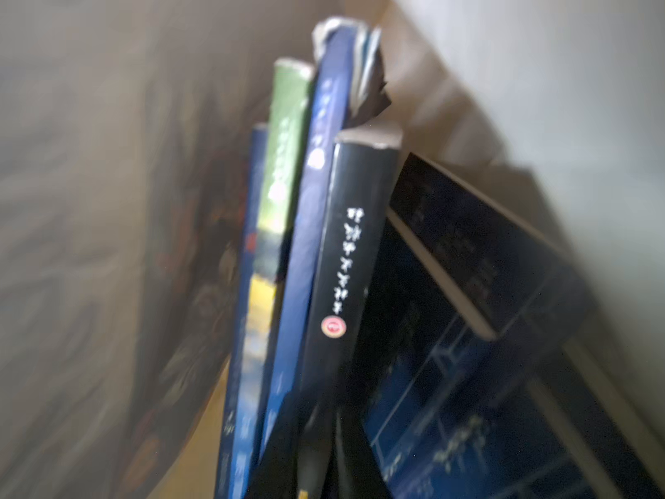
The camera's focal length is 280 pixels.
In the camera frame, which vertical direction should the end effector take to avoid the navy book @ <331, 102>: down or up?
down
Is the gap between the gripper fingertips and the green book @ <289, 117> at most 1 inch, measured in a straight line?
no
